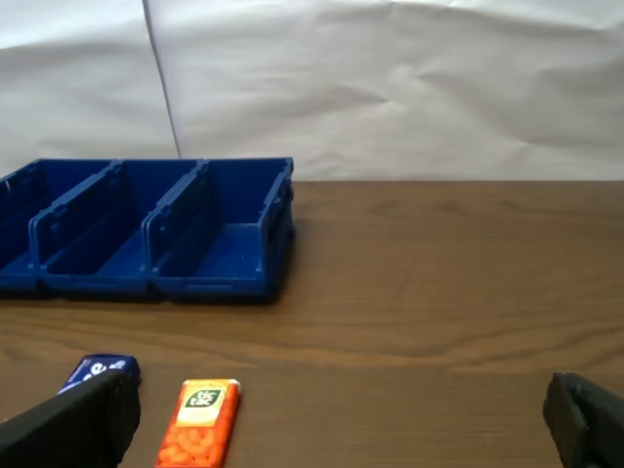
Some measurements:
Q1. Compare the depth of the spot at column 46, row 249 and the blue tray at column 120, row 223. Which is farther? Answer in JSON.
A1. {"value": "blue tray at column 120, row 223"}

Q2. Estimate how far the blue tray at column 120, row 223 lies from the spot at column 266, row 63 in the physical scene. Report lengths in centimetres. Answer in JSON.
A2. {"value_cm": 25.0}

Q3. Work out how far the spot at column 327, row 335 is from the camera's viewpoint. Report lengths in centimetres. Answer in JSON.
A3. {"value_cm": 35.1}

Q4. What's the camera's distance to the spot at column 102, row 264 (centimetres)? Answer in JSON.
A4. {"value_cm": 45.6}

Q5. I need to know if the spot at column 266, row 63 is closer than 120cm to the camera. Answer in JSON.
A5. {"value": true}

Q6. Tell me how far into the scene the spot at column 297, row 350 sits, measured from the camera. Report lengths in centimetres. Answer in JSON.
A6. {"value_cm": 33.9}

